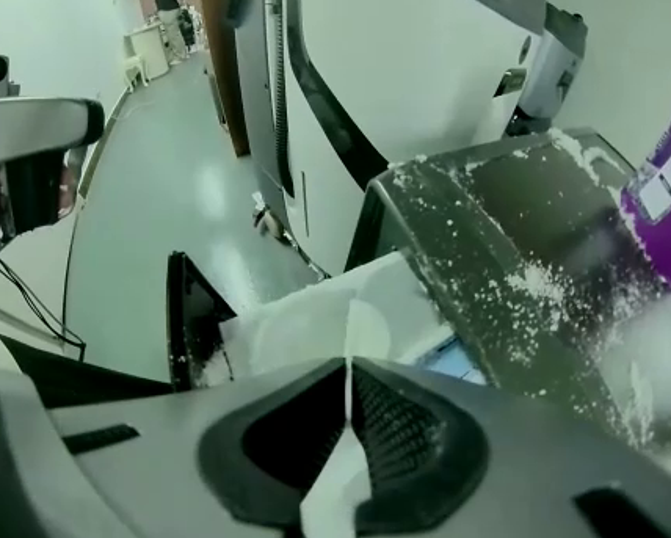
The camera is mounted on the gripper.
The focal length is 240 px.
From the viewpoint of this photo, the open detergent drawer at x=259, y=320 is 136mm away.
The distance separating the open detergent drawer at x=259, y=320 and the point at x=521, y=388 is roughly 136mm.
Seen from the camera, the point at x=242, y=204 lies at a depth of 1195mm.
